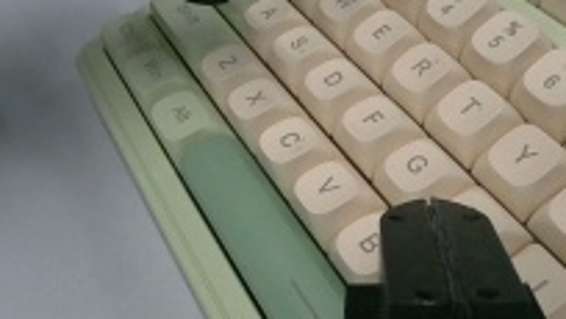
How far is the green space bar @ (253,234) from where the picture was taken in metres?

~0.140 m.

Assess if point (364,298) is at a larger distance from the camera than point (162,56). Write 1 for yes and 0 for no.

0

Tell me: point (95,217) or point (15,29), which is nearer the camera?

Point (95,217).

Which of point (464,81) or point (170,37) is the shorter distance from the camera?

Point (464,81).

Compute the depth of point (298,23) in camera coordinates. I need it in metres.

~0.180 m.

